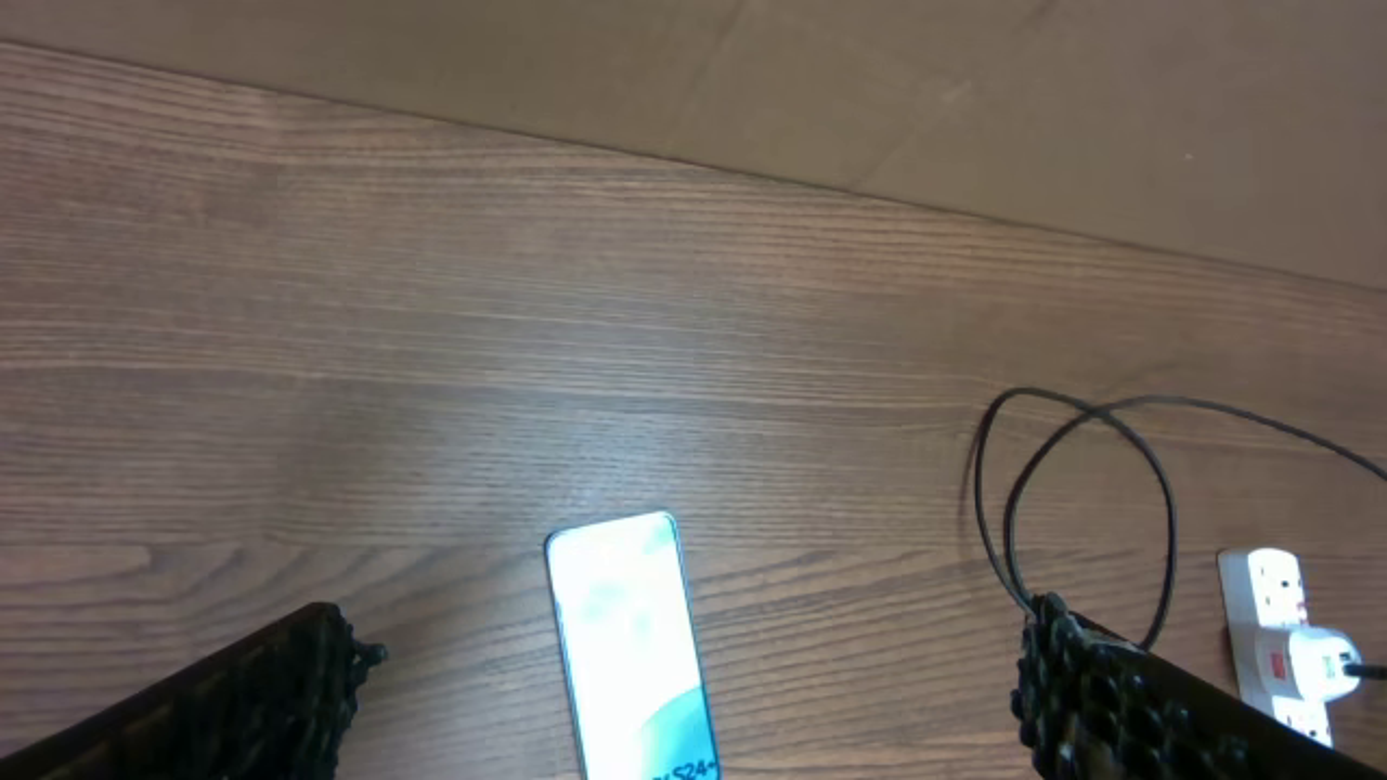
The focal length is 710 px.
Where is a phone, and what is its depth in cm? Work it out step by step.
Location: (642, 716)
Edge pixels: (566, 665), (694, 644)
Size in pixels = √((694 − 566)² + (665 − 644)²) = 130 px
Actual size ≈ 7.3 cm
Distance = focal length × actual size / size in pixels = 710 × 7.3 / 130 = 39.9 cm
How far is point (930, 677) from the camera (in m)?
0.462
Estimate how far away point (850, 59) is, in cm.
38.0
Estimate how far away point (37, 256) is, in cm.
34.7
